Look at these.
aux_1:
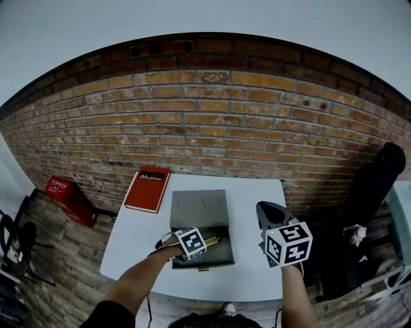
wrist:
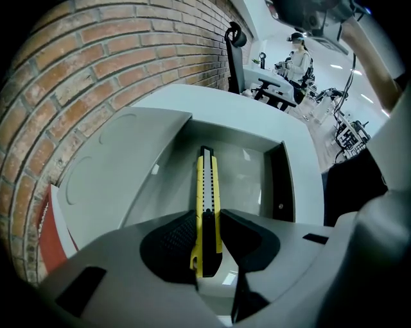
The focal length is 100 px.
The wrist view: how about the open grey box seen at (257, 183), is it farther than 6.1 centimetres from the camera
Yes.

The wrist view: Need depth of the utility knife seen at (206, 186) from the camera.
10.7 centimetres.

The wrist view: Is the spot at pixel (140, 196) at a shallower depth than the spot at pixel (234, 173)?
Yes.

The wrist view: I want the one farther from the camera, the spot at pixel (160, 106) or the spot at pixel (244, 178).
The spot at pixel (160, 106).

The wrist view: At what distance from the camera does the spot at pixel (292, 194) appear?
8.9 centimetres.

